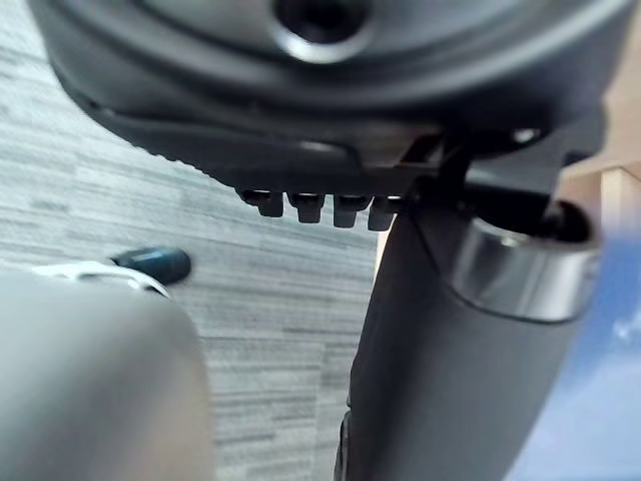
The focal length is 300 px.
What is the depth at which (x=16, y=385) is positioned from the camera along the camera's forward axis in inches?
2.98

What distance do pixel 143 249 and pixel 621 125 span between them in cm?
66.6

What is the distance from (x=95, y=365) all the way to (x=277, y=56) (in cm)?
10.8

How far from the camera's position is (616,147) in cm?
30.0

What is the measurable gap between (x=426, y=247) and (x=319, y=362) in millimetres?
676

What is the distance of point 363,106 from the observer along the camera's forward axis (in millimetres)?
45

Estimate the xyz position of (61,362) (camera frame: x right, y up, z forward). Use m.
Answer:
(-0.081, -0.032, 0.089)

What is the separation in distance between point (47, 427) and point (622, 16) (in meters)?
0.135

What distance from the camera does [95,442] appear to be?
0.260 ft

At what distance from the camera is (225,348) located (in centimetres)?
59.3

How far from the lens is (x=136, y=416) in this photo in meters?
0.096

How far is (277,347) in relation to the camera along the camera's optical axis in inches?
25.14

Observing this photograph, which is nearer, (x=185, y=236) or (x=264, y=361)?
(x=185, y=236)

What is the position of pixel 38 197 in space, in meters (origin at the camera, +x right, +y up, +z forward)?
(-0.464, 0.089, 0.467)

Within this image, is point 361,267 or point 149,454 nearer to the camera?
point 149,454

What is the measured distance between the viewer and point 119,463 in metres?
0.081

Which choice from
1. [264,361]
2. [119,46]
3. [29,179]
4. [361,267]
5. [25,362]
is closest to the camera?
[119,46]

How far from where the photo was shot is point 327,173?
0.209ft

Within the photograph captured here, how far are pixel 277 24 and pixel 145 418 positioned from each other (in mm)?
117

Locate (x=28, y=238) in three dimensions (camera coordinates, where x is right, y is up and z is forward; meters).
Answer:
(-0.476, 0.024, 0.463)

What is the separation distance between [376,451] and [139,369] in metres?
0.092

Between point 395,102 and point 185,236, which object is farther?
point 185,236

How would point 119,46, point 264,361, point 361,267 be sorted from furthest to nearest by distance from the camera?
point 361,267, point 264,361, point 119,46
